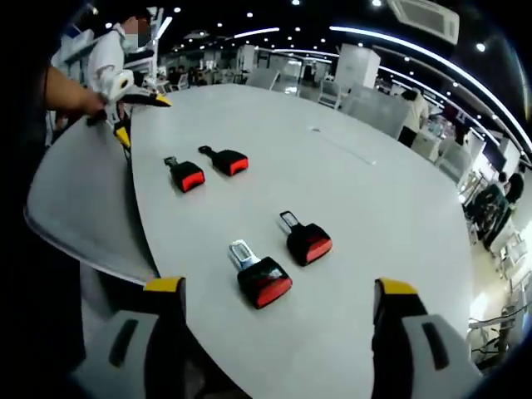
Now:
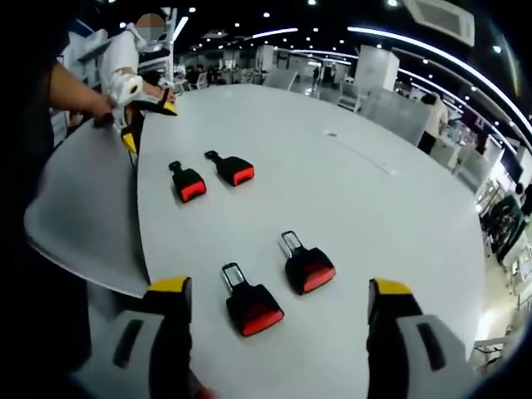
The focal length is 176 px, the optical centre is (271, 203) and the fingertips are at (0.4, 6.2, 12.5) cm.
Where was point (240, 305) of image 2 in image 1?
[250, 279]
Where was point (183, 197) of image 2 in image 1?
[183, 187]
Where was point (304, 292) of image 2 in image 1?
[307, 262]
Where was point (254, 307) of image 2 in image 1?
[265, 278]
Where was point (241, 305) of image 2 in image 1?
[251, 278]
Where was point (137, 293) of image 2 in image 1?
[141, 280]
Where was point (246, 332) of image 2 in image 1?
[259, 302]
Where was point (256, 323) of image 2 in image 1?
[267, 294]
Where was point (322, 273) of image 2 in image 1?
[322, 244]
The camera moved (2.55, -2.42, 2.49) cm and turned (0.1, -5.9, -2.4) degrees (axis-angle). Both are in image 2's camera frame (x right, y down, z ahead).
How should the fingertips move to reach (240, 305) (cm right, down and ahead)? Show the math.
In image 1: (250, 279)
Lens distortion: too large to triangulate
Depth by eye ≈ 15.6 cm
Right of the camera ≈ -3.2 cm
Down from the camera ≈ 10.4 cm
Offset = (right, down, depth) - fingertips = (-3.2, 10.4, 15.6) - (0.4, 6.2, 12.5) = (-3.6, 4.2, 3.1) cm
Between the fingers? no
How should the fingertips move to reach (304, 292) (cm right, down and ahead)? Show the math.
In image 1: (307, 262)
Lens distortion: too large to triangulate
Depth by eye ≈ 18.4 cm
Right of the camera ≈ 3.8 cm
Down from the camera ≈ 10.3 cm
Offset = (right, down, depth) - fingertips = (3.8, 10.3, 18.4) - (0.4, 6.2, 12.5) = (3.4, 4.1, 5.9) cm
Between the fingers? no
